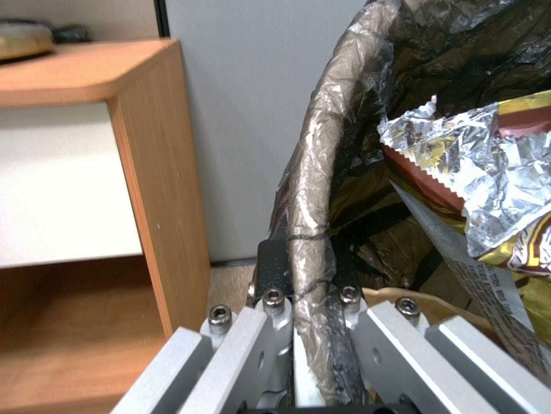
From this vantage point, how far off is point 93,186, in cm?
30.0 cm.
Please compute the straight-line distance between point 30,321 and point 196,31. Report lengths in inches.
20.3 in.
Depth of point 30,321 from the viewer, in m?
0.541 m.
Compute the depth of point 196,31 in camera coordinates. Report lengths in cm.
48.3 cm.
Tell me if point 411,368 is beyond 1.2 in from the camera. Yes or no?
Yes.
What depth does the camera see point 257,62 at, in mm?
510 mm.
